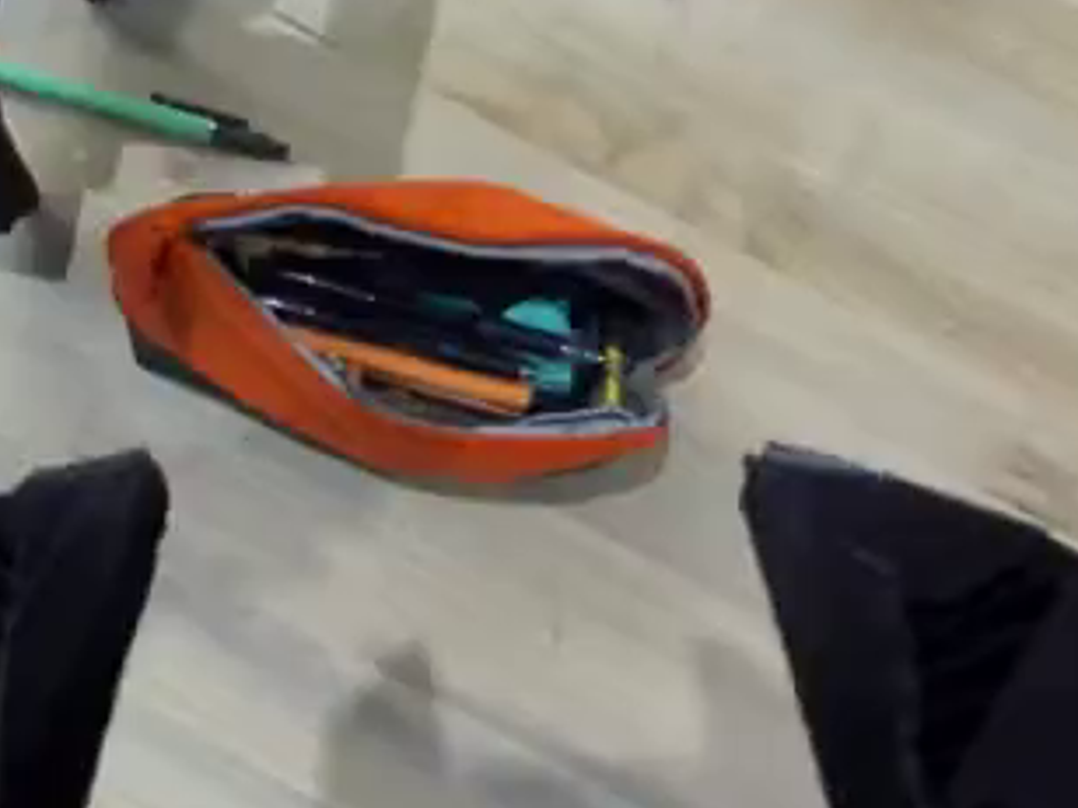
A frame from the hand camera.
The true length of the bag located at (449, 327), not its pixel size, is 22.1 cm.
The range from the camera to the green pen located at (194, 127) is 54.5 cm.
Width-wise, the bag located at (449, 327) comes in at 10.7 cm.
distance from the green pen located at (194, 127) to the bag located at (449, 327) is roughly 14.5 cm
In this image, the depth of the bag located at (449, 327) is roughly 50.5 cm.
